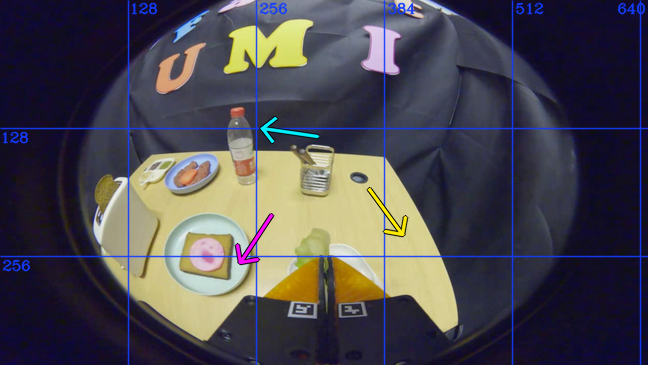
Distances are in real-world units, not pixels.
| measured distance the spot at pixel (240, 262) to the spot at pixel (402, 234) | 0.351 meters. |
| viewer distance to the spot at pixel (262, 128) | 0.658 meters. |
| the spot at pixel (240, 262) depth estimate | 0.237 meters. |
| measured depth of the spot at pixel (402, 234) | 0.343 meters. |
